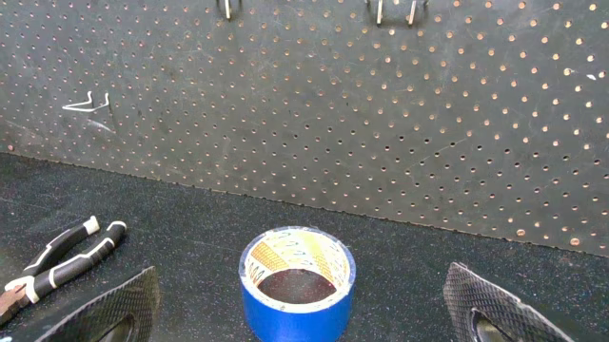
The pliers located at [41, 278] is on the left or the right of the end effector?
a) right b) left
b
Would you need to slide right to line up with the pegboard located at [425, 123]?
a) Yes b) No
a
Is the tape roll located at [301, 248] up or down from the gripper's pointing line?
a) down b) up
a
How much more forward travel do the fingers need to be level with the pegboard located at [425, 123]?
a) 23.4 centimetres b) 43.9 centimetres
a
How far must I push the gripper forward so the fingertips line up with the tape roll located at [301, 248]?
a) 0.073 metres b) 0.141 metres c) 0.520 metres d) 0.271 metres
b
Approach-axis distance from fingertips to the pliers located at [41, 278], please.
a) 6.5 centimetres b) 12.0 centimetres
b
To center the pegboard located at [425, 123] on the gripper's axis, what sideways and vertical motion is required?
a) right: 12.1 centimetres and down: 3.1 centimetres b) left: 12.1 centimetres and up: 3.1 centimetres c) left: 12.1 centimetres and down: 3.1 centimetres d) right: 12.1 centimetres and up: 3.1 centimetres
a
